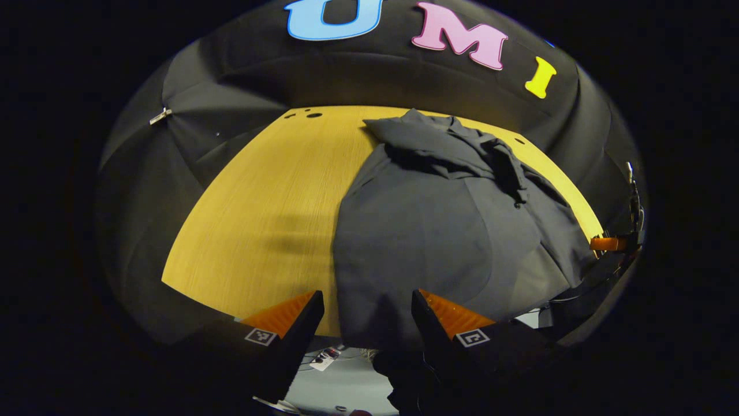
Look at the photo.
Relative to the camera, the shirt near (439, 231) sits at a depth of 222mm.
The distance from the camera to the table near (271, 196) minus the distance to the spot at pixel (258, 254) comes out to 69mm.
Of the spot at pixel (255, 233) and the spot at pixel (411, 156), the more remote from the camera is the spot at pixel (411, 156).
